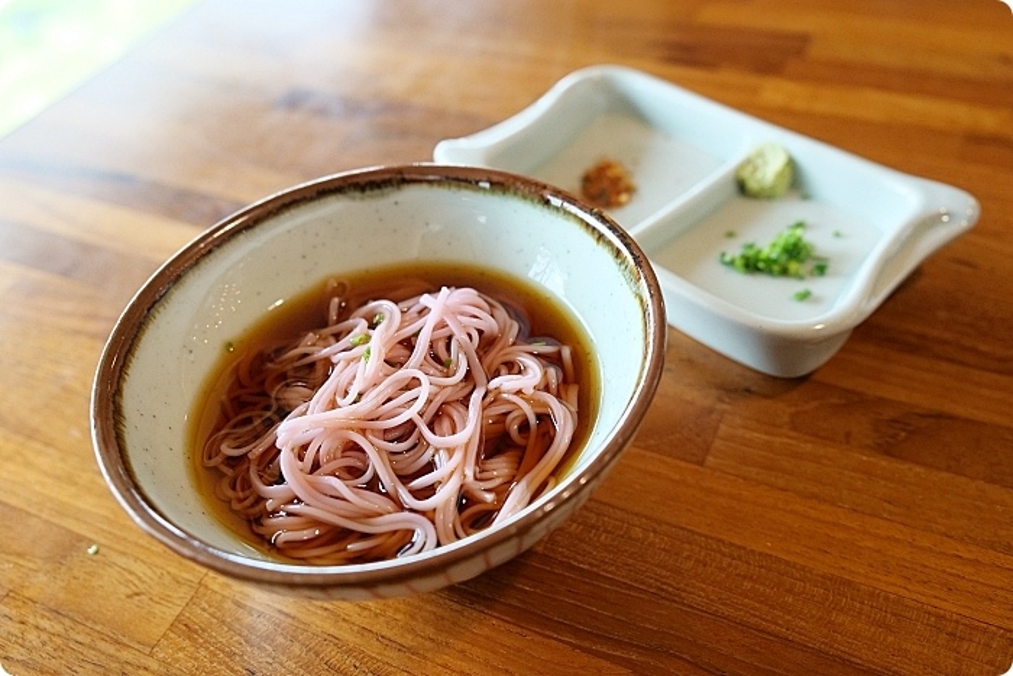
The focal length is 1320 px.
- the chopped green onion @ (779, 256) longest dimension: 3.4 cm
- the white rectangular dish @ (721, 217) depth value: 45.9 cm
